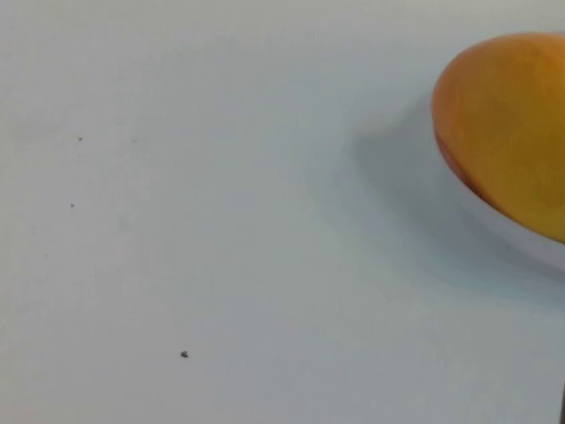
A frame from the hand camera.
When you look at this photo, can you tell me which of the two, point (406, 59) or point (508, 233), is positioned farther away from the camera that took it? Point (406, 59).
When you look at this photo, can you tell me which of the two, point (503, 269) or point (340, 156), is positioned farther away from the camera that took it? Point (340, 156).
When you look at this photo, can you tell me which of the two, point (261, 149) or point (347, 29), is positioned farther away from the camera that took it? Point (347, 29).
